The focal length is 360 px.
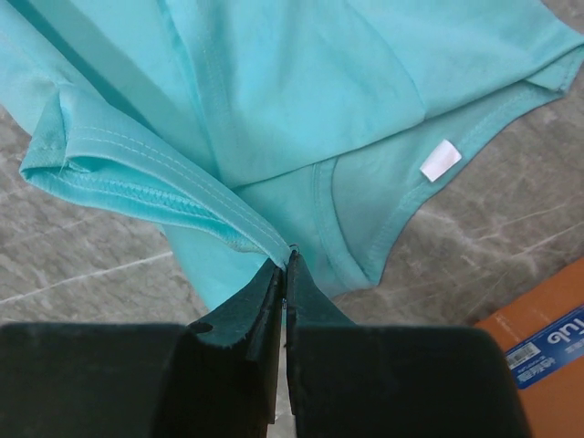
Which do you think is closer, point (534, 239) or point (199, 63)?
point (199, 63)

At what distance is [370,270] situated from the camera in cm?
24.7

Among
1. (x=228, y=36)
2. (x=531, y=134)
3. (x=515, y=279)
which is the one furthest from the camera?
(x=515, y=279)

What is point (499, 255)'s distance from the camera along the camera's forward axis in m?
0.252

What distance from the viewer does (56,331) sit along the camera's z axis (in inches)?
1.34

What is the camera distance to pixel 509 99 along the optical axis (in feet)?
0.748

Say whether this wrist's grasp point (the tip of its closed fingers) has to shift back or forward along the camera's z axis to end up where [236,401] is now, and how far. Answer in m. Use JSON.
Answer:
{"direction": "back", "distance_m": 0.091}

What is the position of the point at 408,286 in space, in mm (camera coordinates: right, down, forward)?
(79, 50, 259)

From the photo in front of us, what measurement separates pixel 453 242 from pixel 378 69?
0.127 metres

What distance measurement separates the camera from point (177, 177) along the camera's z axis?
15.6cm

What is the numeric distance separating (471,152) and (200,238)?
0.614 feet

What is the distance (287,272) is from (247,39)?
15.7 cm

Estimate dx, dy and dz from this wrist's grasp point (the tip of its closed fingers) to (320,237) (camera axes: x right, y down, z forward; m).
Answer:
(0.020, -0.005, 0.094)

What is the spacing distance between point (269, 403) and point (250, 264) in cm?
15.4

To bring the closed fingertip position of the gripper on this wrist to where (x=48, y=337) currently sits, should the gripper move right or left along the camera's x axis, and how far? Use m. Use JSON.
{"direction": "left", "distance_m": 0.018}

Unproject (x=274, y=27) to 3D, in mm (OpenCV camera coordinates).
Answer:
(-15, -113, 212)

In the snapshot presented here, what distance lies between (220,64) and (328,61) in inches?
2.58

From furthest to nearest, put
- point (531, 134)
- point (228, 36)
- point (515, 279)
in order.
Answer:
point (515, 279), point (531, 134), point (228, 36)

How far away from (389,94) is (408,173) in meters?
0.053

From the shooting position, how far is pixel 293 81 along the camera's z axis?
0.217 meters

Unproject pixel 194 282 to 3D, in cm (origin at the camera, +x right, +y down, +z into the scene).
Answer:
(-7.2, 4.5, 24.8)

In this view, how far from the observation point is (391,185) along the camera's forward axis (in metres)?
0.241

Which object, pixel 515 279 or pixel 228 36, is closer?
pixel 228 36

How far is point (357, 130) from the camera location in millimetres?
230

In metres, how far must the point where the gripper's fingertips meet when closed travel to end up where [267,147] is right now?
0.107

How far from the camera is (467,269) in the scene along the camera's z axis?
0.255 meters

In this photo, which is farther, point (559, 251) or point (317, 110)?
point (559, 251)
